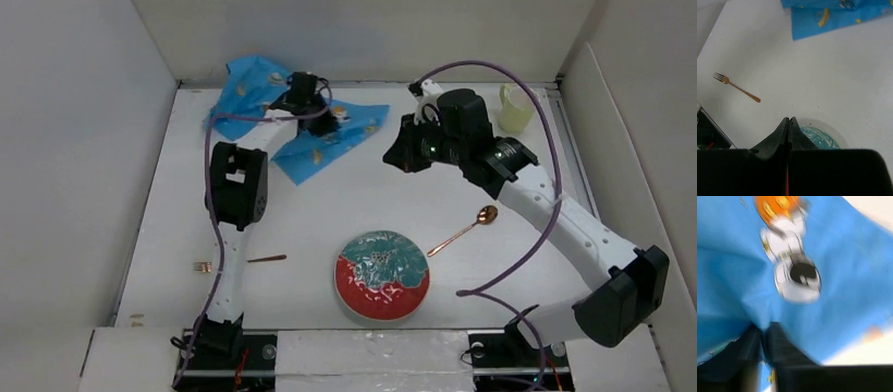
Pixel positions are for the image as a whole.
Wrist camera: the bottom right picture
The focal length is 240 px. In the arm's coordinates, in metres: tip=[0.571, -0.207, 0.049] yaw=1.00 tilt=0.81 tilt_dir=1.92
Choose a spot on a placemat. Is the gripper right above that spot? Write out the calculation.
Placemat: at (699, 283)
Spot straight below the gripper: (754, 319)
Offset right in the image ~ -0.033 m
Offset up in the image ~ 0.027 m
Image right, in the arm's axes = (cos(yaw), sin(yaw)) = (cos(1.00), sin(1.00)) = (0.540, 0.841)
Image up, in the arm's axes = (-sin(yaw), cos(yaw)) = (-0.841, 0.540)
Move = offset right * image right + offset up * image up = -0.033 * (0.540, 0.841) + 0.027 * (-0.841, 0.540) = (-0.041, -0.013) m
Goal = tip + move = (0.571, -0.207) + (-0.041, -0.013) = (0.530, -0.220) m
Distance to move = sqrt((-0.041)**2 + (-0.013)**2) = 0.043 m
Lined up (within 0.02 m)? 0.043 >= 0.02, so no
